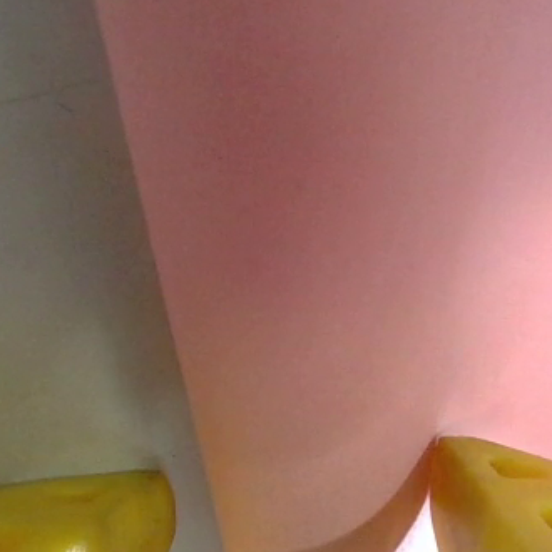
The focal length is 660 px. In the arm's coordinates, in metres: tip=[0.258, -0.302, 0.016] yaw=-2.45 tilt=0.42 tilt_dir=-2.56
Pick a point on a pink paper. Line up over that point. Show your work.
Pink paper: at (427, 64)
Going straight down, the gripper lands at: (270, 463)
Offset right in the image: about 0.019 m
Offset up in the image: about 0.056 m
Image right, in the arm's axes = (cos(yaw), sin(yaw)) = (cos(-2.45), sin(-2.45)) = (-0.770, -0.638)
Image up, in the arm's axes = (-sin(yaw), cos(yaw)) = (0.638, -0.770)
Move = offset right * image right + offset up * image up = 0.019 * (-0.770, -0.638) + 0.056 * (0.638, -0.770) = (0.021, -0.055) m
New position = tip + move = (0.258, -0.302) + (0.021, -0.055) = (0.279, -0.357) m
Length of the move = sqrt(0.021^2 + (-0.055)^2) = 0.059 m
Lined up already (within 0.02 m)? 0.059 >= 0.02, so no
